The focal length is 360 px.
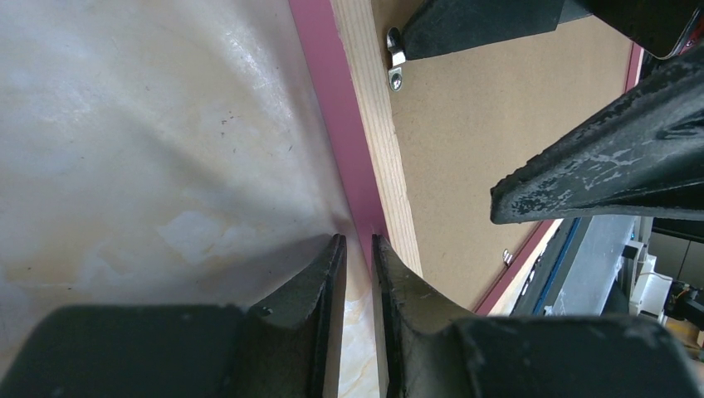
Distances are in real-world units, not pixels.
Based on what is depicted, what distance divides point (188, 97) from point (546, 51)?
0.243 metres

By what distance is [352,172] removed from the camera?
0.138 metres

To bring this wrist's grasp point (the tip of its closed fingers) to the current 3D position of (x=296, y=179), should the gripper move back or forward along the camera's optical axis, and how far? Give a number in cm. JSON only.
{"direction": "back", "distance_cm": 2.0}

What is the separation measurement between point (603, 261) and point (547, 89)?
538mm

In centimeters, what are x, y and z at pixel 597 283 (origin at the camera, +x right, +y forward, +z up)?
(44.4, 65.8, -15.8)

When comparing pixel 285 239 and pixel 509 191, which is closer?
pixel 509 191

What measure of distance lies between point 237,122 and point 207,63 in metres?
0.018

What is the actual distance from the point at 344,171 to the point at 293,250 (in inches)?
1.43

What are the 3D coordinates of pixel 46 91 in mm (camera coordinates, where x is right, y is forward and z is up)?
(-67, 77, 23)

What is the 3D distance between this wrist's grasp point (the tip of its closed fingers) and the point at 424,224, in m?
0.050

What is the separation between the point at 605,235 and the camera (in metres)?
0.595

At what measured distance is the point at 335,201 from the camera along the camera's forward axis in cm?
14.6

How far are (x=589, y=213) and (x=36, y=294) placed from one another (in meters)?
0.133

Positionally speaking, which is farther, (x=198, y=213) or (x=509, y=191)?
(x=198, y=213)

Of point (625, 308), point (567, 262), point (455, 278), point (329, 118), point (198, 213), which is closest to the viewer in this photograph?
point (198, 213)

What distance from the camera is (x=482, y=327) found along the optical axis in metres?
0.032

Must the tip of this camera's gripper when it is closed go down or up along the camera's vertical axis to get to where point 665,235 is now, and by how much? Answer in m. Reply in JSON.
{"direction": "down", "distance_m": 0.343}

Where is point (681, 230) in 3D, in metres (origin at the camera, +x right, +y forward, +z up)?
(3.124, 3.426, -0.301)

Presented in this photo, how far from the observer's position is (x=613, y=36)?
0.350 m

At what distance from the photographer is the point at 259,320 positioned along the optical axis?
0.130ft

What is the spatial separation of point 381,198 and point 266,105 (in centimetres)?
5.3

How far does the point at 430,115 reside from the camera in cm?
17.0

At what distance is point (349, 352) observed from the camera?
17.8cm

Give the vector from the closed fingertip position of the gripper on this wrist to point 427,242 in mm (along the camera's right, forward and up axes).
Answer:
(37, 42, -4)

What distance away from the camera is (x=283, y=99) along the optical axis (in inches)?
4.65

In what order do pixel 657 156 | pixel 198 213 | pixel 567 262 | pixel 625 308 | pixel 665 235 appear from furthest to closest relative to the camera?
pixel 665 235, pixel 625 308, pixel 567 262, pixel 198 213, pixel 657 156

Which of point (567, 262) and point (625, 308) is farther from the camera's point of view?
point (625, 308)
